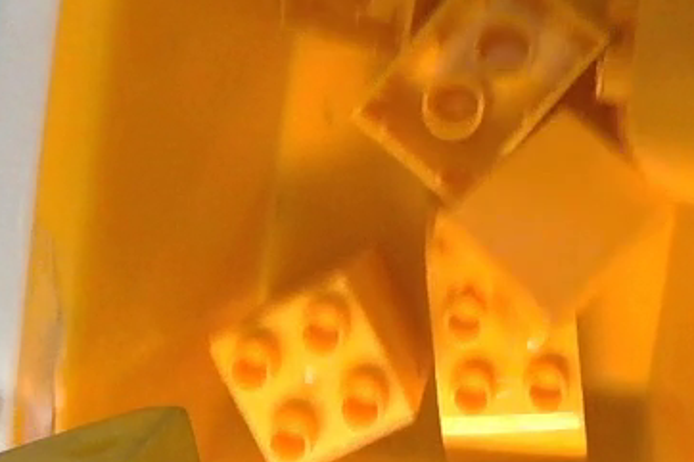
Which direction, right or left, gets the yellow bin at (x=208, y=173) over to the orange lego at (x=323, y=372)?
right
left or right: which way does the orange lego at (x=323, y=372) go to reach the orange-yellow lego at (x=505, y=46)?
right
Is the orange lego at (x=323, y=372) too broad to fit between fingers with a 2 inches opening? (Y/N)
N
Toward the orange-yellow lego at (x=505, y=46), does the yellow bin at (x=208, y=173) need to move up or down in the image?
up
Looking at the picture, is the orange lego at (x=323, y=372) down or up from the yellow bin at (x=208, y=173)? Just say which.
down
